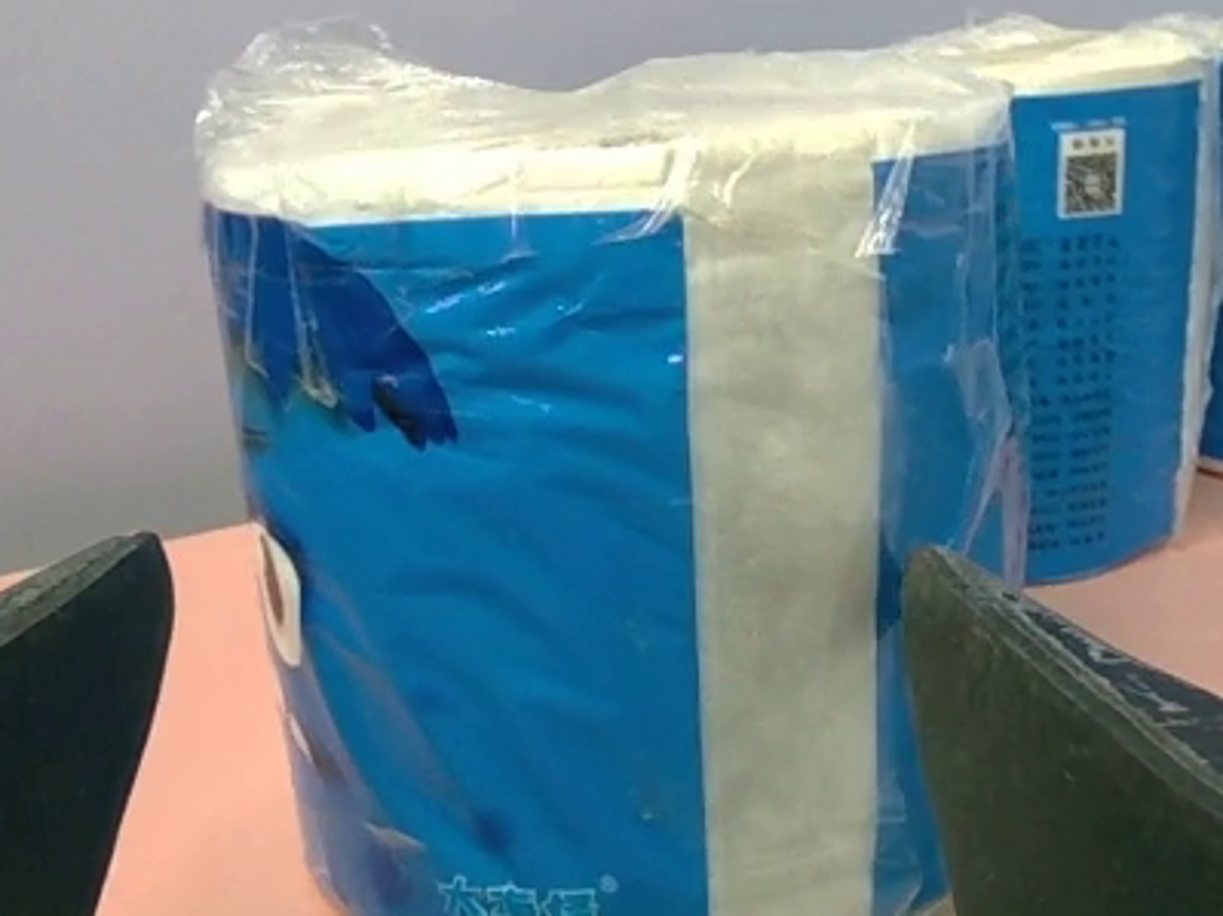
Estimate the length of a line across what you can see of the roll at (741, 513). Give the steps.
Physical size ≈ 9.2 cm
Edges: (262, 533), (1015, 503)
Size in pixels = √((1015 − 262)² + (533 − 503)²) = 754 px
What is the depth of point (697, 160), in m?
0.132
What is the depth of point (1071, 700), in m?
0.099
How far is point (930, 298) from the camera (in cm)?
14.3
